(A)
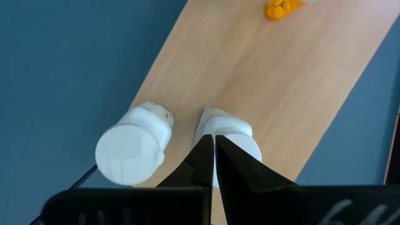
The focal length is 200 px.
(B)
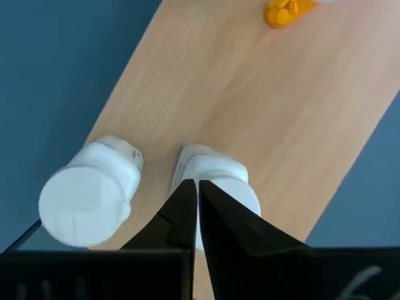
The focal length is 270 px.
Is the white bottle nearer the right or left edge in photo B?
left
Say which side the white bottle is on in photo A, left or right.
left
